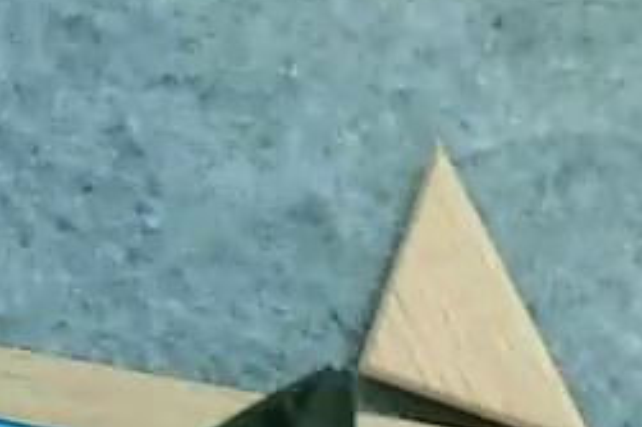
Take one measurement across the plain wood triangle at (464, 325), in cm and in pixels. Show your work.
Real size ≈ 2.3 cm
Endpoints: (369, 375), (519, 298)
Apparent size = √((519 - 369)² + (375 - 298)²) = 169 px
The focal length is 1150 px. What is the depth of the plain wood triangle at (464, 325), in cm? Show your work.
Distance from the camera = focal length · real size / apparent size = 1150 · 2.3 / 169 = 15.7 cm
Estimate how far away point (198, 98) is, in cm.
17.4
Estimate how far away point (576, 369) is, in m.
0.165
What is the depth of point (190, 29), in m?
0.176
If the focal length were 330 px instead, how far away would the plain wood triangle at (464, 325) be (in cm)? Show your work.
Distance from the camera = focal length · real size / apparent size = 330 · 2.3 / 169 = 4.5 cm
